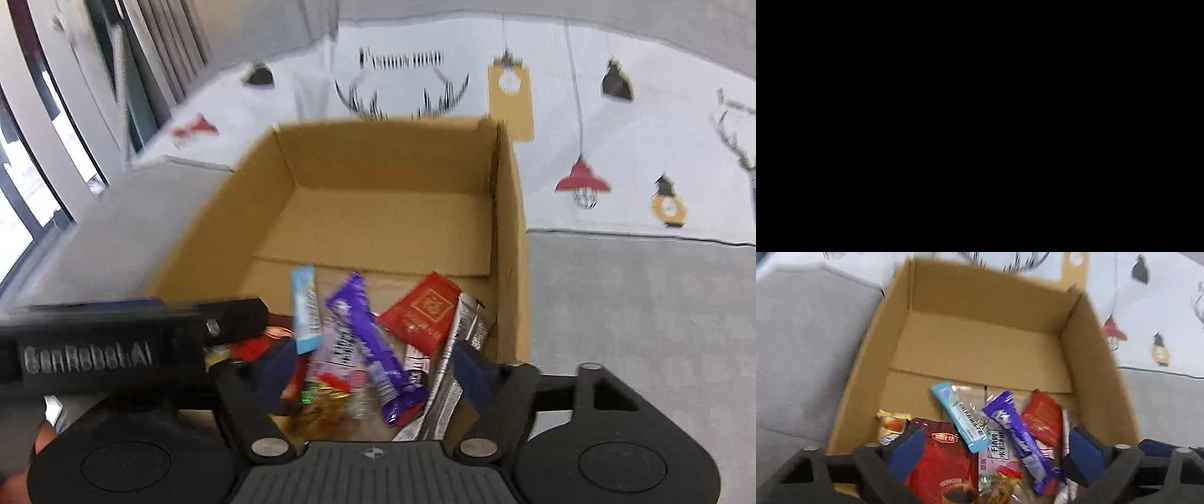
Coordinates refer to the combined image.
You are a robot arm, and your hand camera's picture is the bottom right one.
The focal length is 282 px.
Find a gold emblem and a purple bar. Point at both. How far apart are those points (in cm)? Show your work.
Gold emblem: at (1043, 423), depth ≈ 34.4 cm
Purple bar: at (1022, 444), depth ≈ 29.8 cm
Gap in the image plane ≈ 3.2 cm
Depth gap = 34.4 - 29.8 = 4.6 cm
Straight-line distance = √(gap in the image plane² + depth gap²) = √(3.2² + 4.6²) = 5.6 cm
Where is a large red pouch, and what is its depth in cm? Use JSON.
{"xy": [941, 464], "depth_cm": 26.9}
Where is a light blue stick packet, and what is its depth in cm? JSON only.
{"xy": [962, 417], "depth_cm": 31.0}
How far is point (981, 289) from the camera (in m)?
0.419
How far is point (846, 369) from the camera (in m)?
0.241
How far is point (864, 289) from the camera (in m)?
0.303
